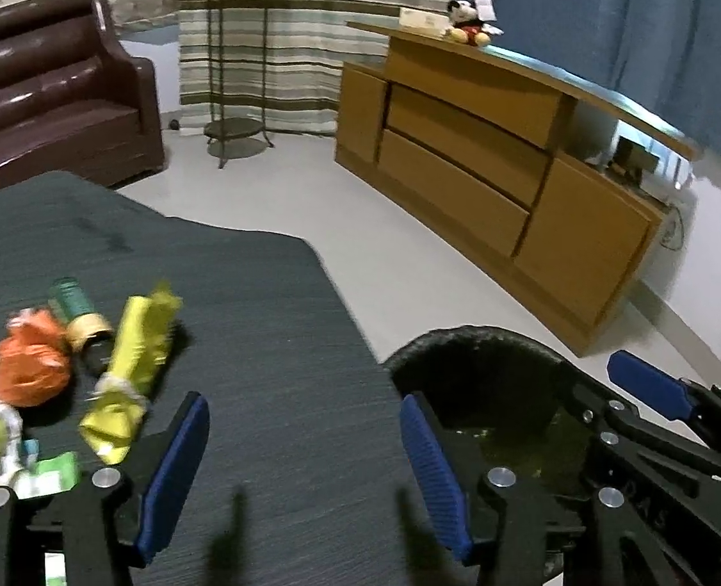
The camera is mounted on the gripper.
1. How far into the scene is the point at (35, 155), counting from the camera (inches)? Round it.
roughly 42 inches
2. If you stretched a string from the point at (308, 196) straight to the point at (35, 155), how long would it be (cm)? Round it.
roughly 112 centimeters
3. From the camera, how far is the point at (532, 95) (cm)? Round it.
roughly 86 centimeters
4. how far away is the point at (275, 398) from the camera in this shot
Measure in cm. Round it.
roughly 18 centimeters
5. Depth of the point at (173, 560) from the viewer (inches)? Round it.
roughly 4 inches
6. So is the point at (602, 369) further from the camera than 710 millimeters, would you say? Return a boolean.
true
